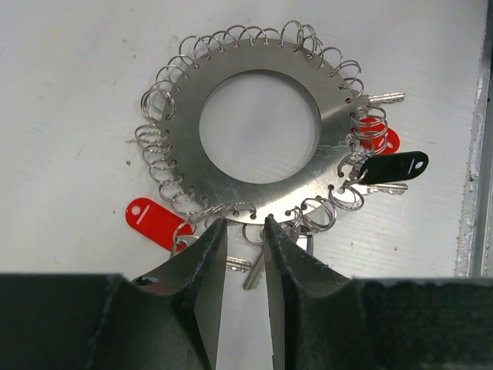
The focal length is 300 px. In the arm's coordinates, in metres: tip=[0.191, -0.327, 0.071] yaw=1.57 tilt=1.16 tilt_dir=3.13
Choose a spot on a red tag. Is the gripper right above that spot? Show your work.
Red tag: at (146, 216)
Going straight down, the gripper lands at: (246, 237)
Error right in the image ≈ -0.066 m
Error up in the image ≈ 0.014 m
Image right, in the arm's axes = (cos(yaw), sin(yaw)) = (cos(1.57), sin(1.57)) = (0.001, 1.000)
Image up, in the arm's axes = (-sin(yaw), cos(yaw)) = (-1.000, 0.001)
Move = error right * image right + error up * image up = -0.066 * (0.001, 1.000) + 0.014 * (-1.000, 0.001) = (-0.014, -0.066) m
Goal = tip + move = (0.191, -0.327) + (-0.014, -0.066) = (0.177, -0.393) m
Length of the move = sqrt((-0.014)^2 + (-0.066)^2) = 0.067 m
Lined up (within 0.02 m)? 0.067 >= 0.02, so no
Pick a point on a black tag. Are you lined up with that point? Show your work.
Black tag: at (396, 167)
Going straight down, the gripper lands at: (246, 237)
Error right in the image ≈ 0.101 m
Error up in the image ≈ 0.047 m
Image right, in the arm's axes = (cos(yaw), sin(yaw)) = (cos(1.57), sin(1.57)) = (0.001, 1.000)
Image up, in the arm's axes = (-sin(yaw), cos(yaw)) = (-1.000, 0.001)
Move = error right * image right + error up * image up = 0.101 * (0.001, 1.000) + 0.047 * (-1.000, 0.001) = (-0.047, 0.101) m
Goal = tip + move = (0.191, -0.327) + (-0.047, 0.101) = (0.144, -0.226) m
Length of the move = sqrt((-0.047)^2 + 0.101^2) = 0.111 m
Lined up (within 0.02 m)? 0.111 >= 0.02, so no
